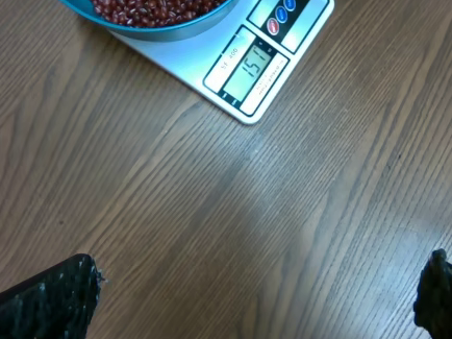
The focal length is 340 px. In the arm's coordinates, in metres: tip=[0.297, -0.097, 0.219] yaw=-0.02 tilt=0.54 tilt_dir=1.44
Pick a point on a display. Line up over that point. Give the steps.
Display: pixel (254, 63)
Where the gripper would land: (245, 208)
Offset right in the picture ≈ 0.006 m
Offset up in the picture ≈ 0.135 m
Picture right, in the arm's axes = (cos(yaw), sin(yaw)) = (cos(-0.02), sin(-0.02)) = (1.000, -0.020)
Picture up, in the arm's axes = (-sin(yaw), cos(yaw)) = (0.020, 1.000)
Move = offset right × picture right + offset up × picture up = 0.006 × (1.000, -0.020) + 0.135 × (0.020, 1.000) = (0.009, 0.135) m
Target = tip + move = (0.297, -0.097) + (0.009, 0.135) = (0.306, 0.038) m
Distance to move = √(0.009² + 0.135²) = 0.135 m
Lined up already (within 0.02 m)? 0.135 ≥ 0.02, so no
